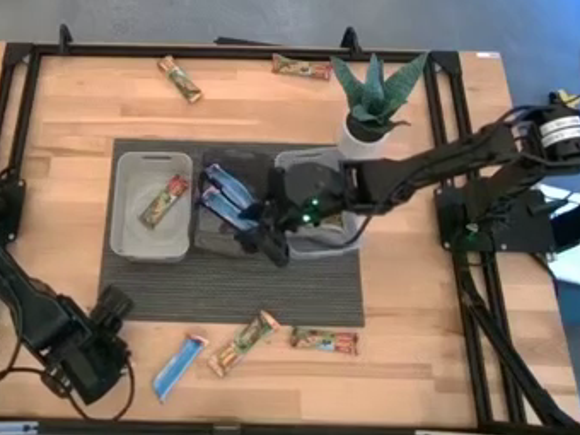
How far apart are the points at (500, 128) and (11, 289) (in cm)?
65.6
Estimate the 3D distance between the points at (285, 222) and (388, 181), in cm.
17.9
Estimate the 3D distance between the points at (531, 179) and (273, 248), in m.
0.385
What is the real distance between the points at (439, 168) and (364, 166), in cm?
11.3
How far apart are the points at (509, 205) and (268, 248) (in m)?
0.407
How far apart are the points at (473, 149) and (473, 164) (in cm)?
2.0
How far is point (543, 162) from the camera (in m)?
0.672
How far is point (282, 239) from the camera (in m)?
0.846
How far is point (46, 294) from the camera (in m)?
0.720
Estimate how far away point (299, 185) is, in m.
0.786
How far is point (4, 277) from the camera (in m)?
0.684
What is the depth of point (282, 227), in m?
0.874
